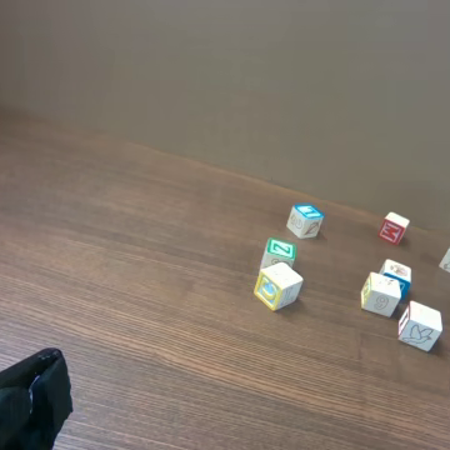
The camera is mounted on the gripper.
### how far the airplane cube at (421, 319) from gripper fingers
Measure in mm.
318

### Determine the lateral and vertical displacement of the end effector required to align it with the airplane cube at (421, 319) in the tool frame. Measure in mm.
right 141, then down 170

